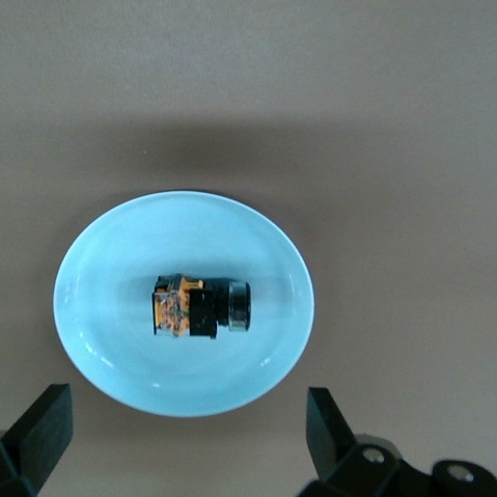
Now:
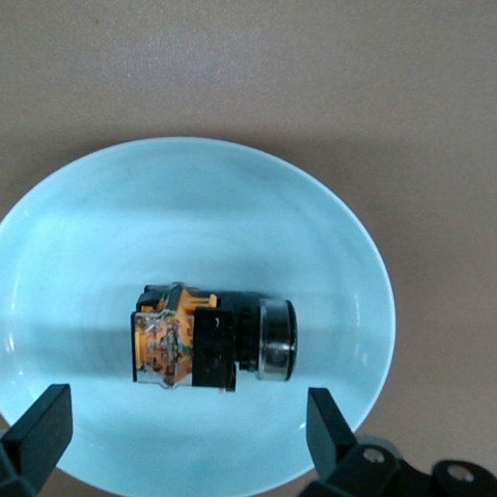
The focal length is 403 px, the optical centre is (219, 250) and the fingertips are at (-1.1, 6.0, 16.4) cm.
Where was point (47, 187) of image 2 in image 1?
[96, 223]
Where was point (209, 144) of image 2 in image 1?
[197, 194]
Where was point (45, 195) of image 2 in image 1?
[96, 227]
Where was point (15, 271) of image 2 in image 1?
[77, 272]
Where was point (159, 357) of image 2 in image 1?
[169, 319]
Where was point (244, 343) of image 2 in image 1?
[219, 309]
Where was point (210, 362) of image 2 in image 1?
[199, 321]
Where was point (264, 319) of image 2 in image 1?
[231, 294]
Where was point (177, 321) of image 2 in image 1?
[179, 297]
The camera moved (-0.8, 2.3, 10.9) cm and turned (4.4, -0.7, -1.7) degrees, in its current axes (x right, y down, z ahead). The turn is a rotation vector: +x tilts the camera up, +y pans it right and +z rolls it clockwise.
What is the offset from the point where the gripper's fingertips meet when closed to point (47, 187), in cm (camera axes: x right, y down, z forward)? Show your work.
In image 1: (96, 223)
Lens distortion: small
Corrected for the turn = (96, 223) rotated by (-4.4, 0.7, 1.7) degrees = (102, 250)
Disparity in y = 250 - 187 = 63 px
Pixels from centre = 250 - 250 = 0 px
Depth = (focal length * move down - pixels from centre * move ahead) / disparity = (403 * 2.3 - 0 * 10.9) / 63 = (926.9 - 0) / 63 = 926.9 / 63 = 14.7 cm
Right of the camera = (x - centre x) * depth / focal length = (47 - 219) * 14.7 / 403 = -6.3 cm
Down from the camera = (y - centre y) * depth / focal length = (187 - 250) * 14.7 / 403 = -2.3 cm
Offset = (right, down, depth) - fingertips = (-6.3, -2.3, 14.7) - (-1.1, 6.0, 16.4) = (-5.2, -8.3, -1.7) cm
Between the fingers? no
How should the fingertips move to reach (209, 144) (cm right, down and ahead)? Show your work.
In image 1: (197, 194)
Lens distortion: small
Corrected for the turn = (197, 194) rotated by (-4.4, 0.7, 1.7) degrees = (203, 225)
Disparity in y = 225 - 144 = 81 px
Pixels from centre = 225 - 250 = -25 px
Depth = (focal length * move down - pixels from centre * move ahead) / disparity = (403 * 2.3 - (-25) * 10.9) / 81 = (926.9 - (-272.5)) / 81 = 1199.4 / 81 = 14.8 cm
Right of the camera = (x - centre x) * depth / focal length = (209 - 219) * 14.8 / 403 = -0.4 cm
Down from the camera = (y - centre y) * depth / focal length = (144 - 250) * 14.8 / 403 = -3.9 cm
Offset = (right, down, depth) - fingertips = (-0.4, -3.9, 14.8) - (-1.1, 6.0, 16.4) = (0.7, -9.9, -1.6) cm
Between the fingers? no
